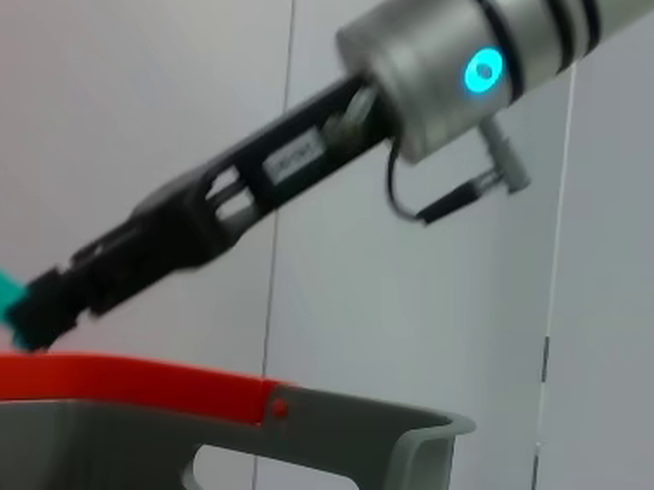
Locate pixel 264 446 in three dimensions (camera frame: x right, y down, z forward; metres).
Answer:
(-0.030, 0.098, 0.511)

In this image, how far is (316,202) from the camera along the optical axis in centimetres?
71.8

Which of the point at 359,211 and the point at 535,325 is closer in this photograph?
the point at 359,211

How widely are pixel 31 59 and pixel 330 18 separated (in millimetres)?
237

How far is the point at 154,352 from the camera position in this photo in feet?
2.02

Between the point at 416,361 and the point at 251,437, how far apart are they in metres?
0.32

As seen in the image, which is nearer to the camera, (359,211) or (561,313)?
(359,211)

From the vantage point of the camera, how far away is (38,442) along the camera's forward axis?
0.55 meters

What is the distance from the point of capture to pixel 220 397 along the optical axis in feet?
1.75

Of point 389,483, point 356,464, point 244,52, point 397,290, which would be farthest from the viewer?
point 397,290

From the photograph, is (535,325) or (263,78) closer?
(263,78)

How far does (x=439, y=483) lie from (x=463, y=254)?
1.566 ft

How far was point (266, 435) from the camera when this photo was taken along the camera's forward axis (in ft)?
1.68

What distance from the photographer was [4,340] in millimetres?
542

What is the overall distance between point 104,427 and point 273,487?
17.9 cm

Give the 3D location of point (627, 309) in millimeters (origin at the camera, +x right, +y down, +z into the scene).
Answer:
(273, 59, 942)

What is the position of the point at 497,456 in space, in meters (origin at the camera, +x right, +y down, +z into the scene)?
(0.153, 0.190, 0.928)

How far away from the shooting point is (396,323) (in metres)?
0.80

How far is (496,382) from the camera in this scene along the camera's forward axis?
3.007 feet

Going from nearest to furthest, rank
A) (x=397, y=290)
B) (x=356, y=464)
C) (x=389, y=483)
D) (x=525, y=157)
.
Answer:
(x=389, y=483), (x=356, y=464), (x=397, y=290), (x=525, y=157)

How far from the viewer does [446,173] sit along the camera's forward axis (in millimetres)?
838

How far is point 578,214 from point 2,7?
1.970 ft

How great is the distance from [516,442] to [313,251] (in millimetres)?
349
